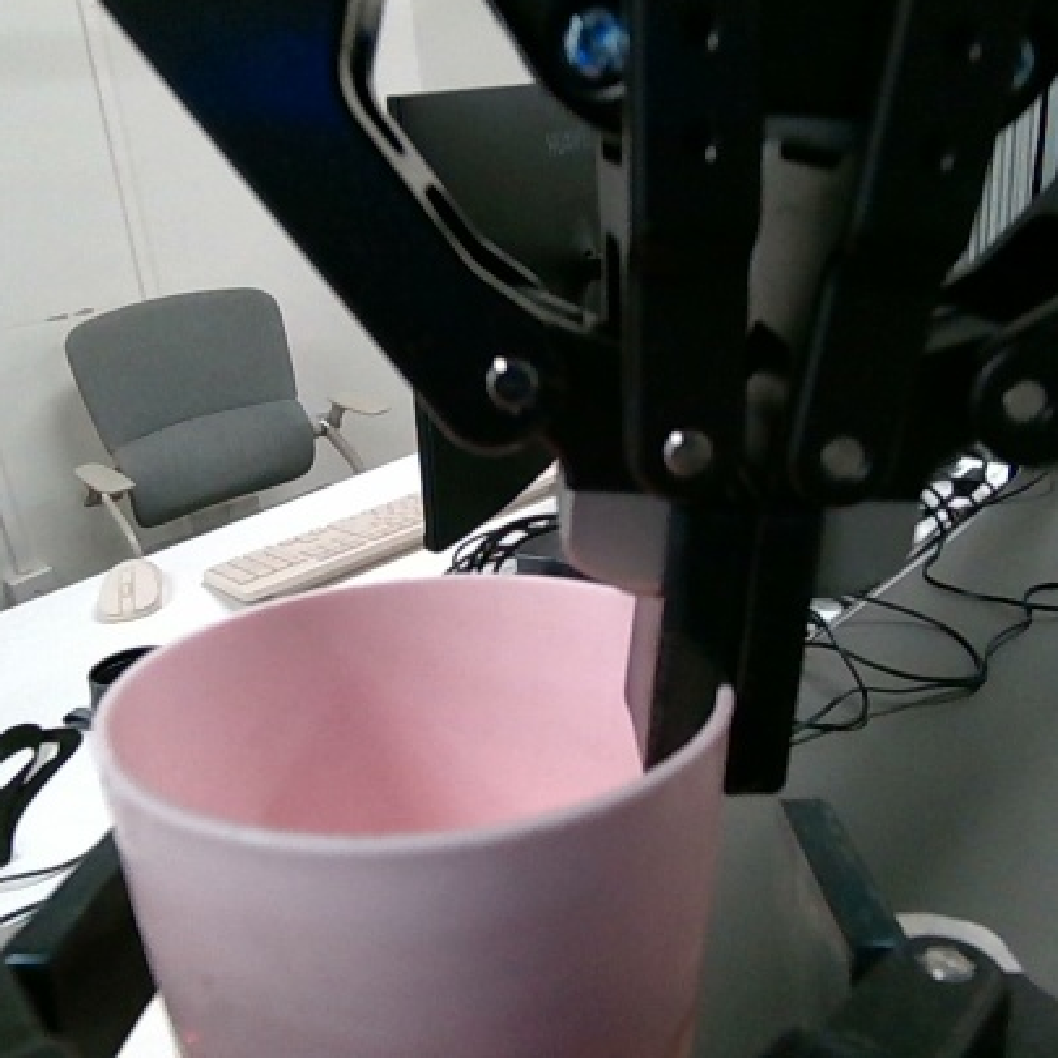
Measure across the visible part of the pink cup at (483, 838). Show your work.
Real size ≈ 6.7 cm
Opposite edges: (118, 838), (717, 838)
Size in the image = 717 − 118 = 599 px
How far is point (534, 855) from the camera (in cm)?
10.0
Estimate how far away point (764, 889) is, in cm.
59.7
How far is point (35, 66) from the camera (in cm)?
198.1
